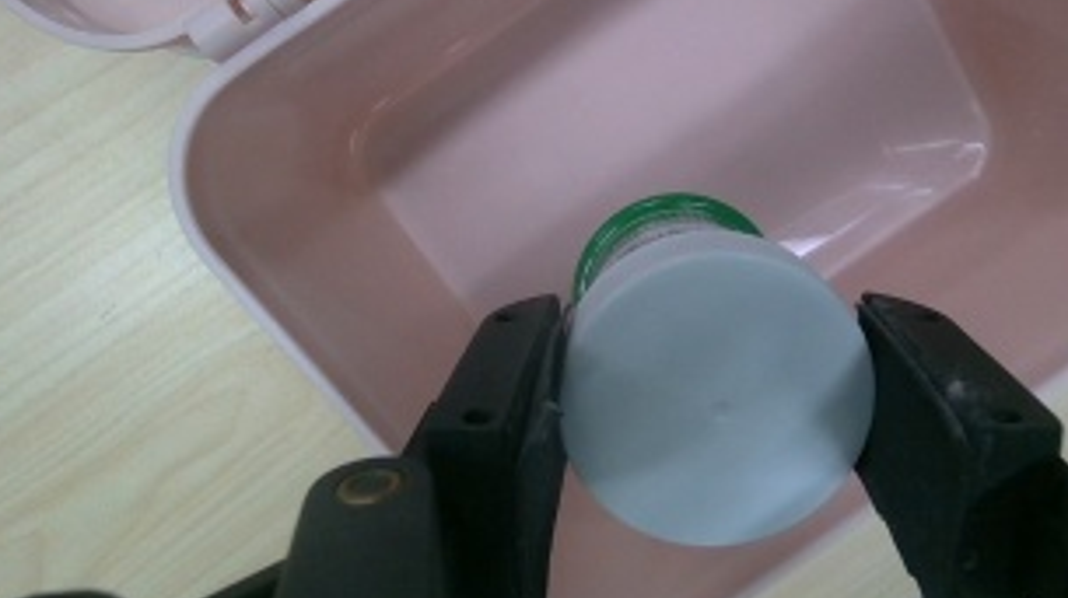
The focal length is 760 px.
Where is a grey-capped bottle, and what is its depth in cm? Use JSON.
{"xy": [716, 407], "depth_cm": 9.5}
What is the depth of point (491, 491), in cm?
7.5
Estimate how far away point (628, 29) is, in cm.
26.4
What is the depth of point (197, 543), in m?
0.290
